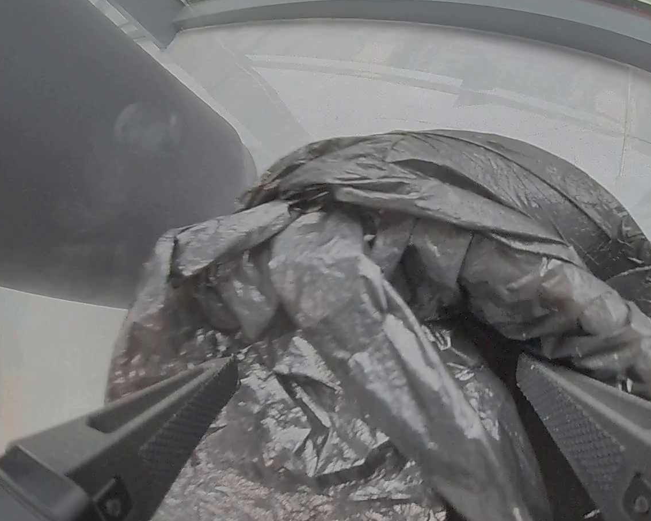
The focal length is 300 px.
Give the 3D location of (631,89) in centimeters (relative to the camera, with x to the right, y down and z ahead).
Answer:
(38.1, -20.1, 21.2)

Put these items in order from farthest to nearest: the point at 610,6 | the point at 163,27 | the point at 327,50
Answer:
the point at 163,27 > the point at 327,50 > the point at 610,6

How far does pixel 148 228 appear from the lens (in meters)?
0.281

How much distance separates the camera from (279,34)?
1.674ft

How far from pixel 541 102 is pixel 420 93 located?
16.0 cm

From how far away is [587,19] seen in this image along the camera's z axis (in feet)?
0.677

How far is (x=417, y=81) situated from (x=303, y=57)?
233 millimetres

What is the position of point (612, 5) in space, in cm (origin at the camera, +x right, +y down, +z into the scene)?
(37.5, -32.8, 18.8)

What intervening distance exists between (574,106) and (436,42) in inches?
8.79

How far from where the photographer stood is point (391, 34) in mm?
389

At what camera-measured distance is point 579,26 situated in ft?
0.708

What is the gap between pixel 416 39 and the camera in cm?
36.6

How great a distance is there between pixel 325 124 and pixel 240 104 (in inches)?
8.19

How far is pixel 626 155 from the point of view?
0.217 meters

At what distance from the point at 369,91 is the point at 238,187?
0.757ft

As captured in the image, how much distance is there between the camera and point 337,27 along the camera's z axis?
44.4 centimetres

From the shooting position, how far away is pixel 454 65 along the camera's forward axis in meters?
0.331

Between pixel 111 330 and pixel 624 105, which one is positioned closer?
pixel 624 105

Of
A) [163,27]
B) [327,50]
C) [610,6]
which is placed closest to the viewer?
[610,6]

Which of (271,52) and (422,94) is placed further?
(271,52)

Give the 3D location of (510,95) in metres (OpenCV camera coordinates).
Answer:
(0.229, -0.201, 0.290)

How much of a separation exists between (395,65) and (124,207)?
1.294 ft

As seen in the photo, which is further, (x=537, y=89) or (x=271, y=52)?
(x=271, y=52)
